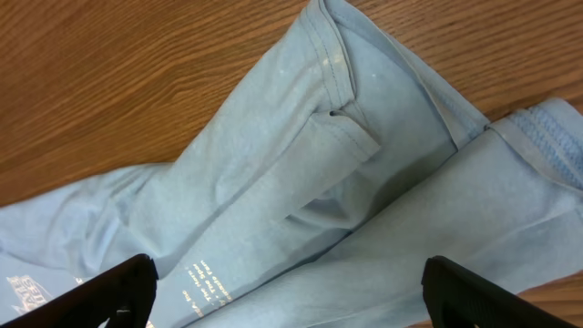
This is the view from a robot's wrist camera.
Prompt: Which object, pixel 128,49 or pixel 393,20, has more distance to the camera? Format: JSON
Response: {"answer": "pixel 128,49"}

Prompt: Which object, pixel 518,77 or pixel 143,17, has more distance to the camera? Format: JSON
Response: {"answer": "pixel 143,17"}

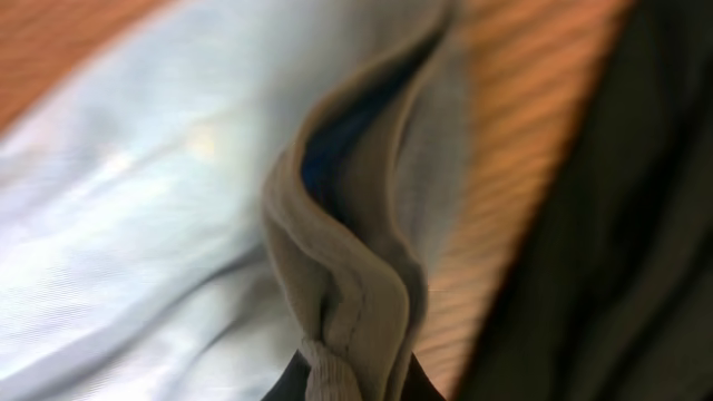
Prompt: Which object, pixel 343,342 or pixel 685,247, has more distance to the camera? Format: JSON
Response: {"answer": "pixel 685,247"}

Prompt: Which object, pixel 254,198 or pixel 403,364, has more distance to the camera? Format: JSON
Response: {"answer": "pixel 254,198"}

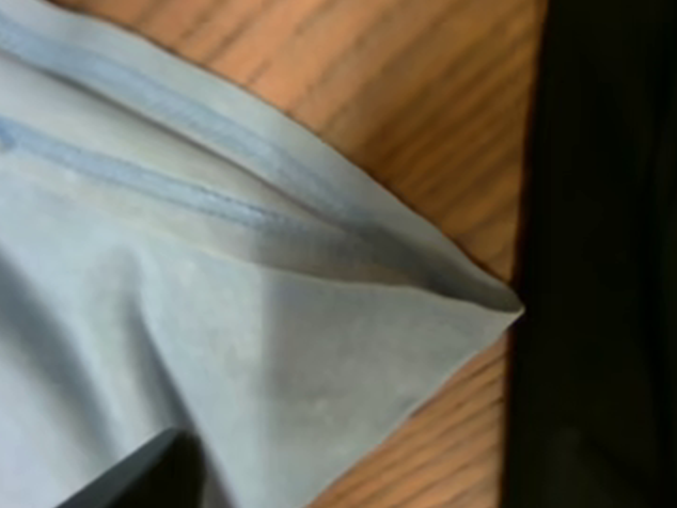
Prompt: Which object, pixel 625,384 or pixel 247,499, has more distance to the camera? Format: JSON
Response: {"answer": "pixel 247,499"}

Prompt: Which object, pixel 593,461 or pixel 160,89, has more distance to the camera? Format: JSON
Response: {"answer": "pixel 160,89"}

